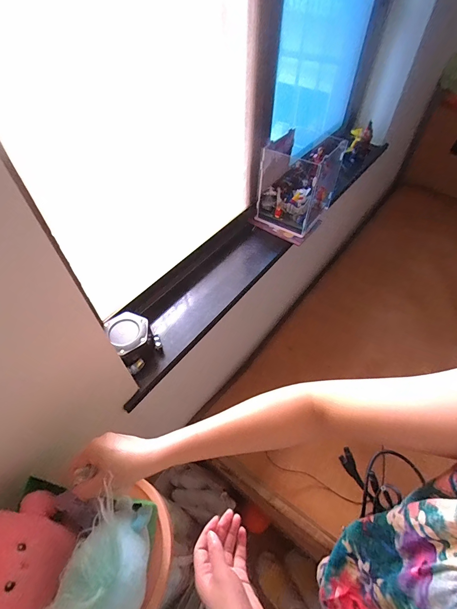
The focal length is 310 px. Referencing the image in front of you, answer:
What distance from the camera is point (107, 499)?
0.357m

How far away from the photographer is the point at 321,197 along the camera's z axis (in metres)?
1.049

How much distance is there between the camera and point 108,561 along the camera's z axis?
332mm

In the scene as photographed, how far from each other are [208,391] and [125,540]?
924 mm

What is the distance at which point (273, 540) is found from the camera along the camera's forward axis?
1.172m

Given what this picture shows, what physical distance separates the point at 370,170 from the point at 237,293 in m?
1.150

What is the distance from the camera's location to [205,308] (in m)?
0.824

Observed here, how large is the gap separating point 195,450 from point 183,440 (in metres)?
0.022

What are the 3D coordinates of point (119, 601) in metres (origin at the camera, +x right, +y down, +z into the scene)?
(-0.117, 0.318, 0.329)

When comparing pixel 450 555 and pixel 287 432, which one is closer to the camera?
pixel 450 555

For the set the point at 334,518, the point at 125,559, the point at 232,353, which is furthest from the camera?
the point at 232,353

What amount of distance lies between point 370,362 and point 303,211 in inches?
31.46

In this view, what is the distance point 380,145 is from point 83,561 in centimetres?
171.6

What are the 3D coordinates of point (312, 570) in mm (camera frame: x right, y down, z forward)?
(305, 969, 1121)

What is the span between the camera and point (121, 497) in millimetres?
455

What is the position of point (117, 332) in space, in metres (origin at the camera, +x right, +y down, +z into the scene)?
(-0.248, 0.063, 0.690)

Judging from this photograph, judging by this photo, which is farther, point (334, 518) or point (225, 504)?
point (225, 504)

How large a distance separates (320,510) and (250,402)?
2.158ft

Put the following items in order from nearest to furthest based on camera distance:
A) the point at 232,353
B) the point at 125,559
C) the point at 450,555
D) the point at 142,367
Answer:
1. the point at 450,555
2. the point at 125,559
3. the point at 142,367
4. the point at 232,353

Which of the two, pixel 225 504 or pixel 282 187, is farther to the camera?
pixel 225 504

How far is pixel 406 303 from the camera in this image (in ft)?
4.837

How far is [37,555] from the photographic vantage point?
0.392 metres

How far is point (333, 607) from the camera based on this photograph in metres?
0.415
